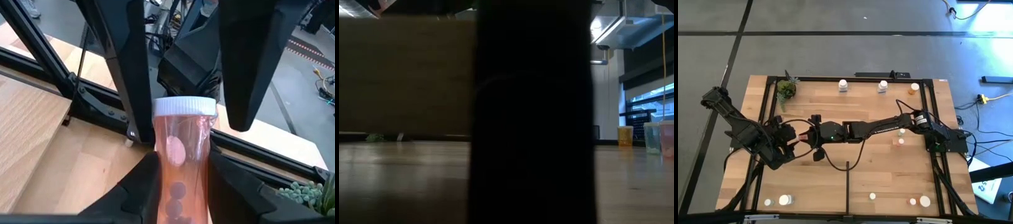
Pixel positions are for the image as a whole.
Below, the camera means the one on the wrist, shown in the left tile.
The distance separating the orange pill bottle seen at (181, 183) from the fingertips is 1.6 cm.
